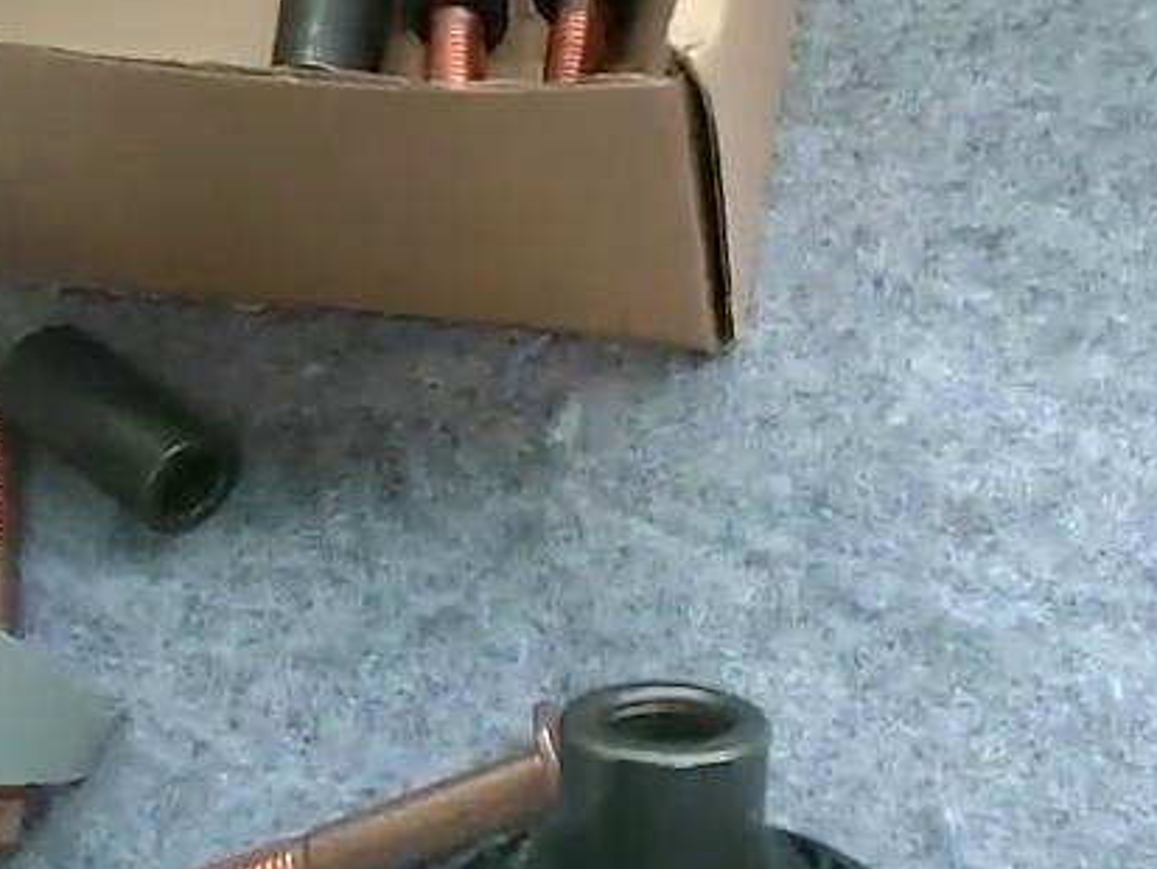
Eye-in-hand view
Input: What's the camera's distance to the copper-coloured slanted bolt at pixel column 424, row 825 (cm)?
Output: Looks like 17.9 centimeters.
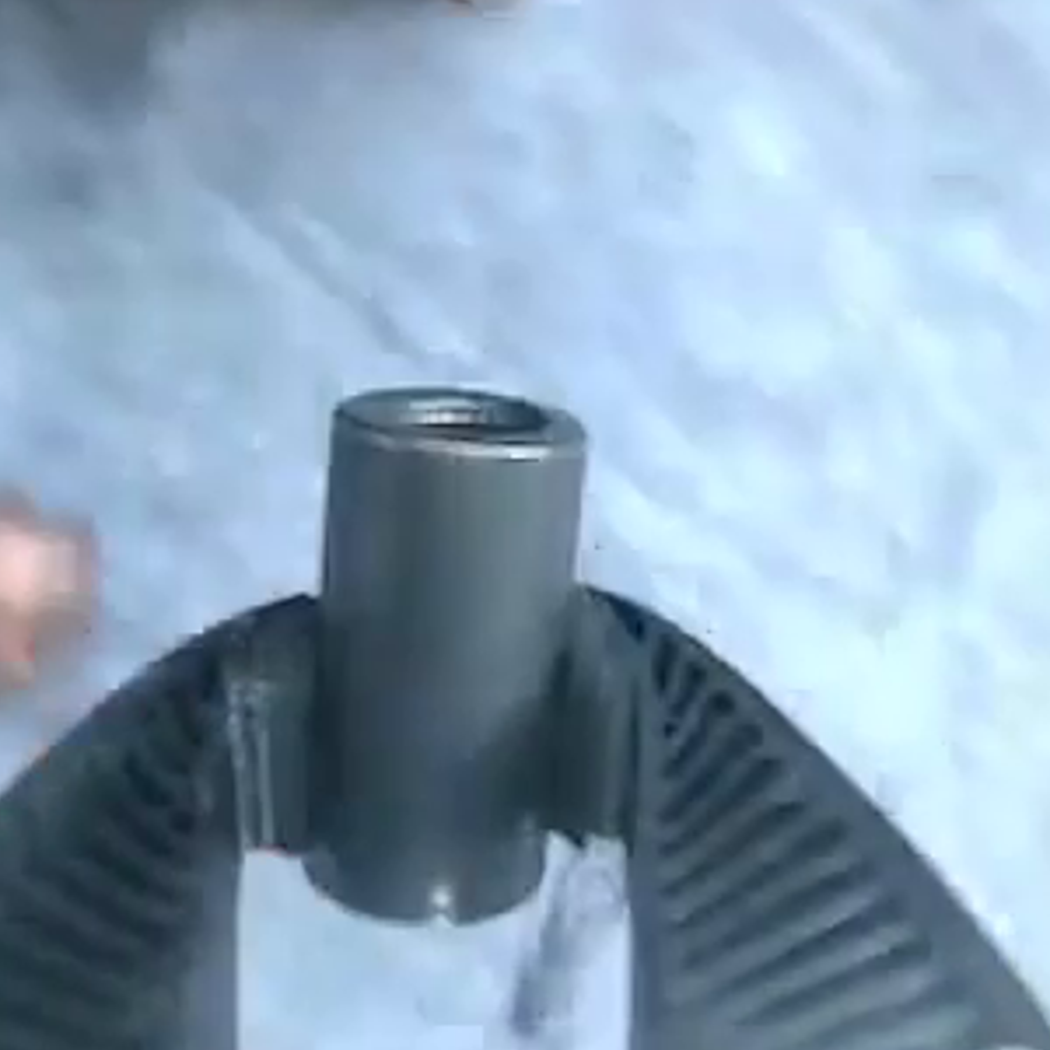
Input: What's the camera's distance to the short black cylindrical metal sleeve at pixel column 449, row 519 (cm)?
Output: Looks like 11.0 centimeters.
